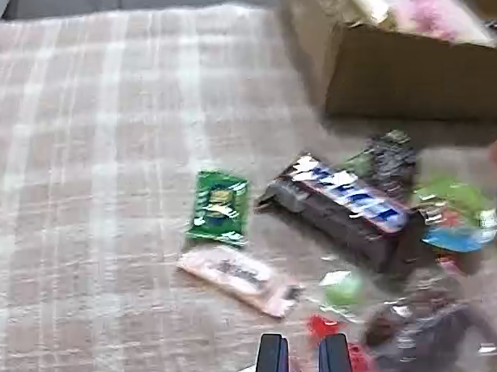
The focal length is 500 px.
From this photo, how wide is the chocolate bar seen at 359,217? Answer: 3.1 cm
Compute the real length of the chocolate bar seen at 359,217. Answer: 7.1 cm
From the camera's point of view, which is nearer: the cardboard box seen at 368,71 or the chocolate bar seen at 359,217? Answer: The chocolate bar
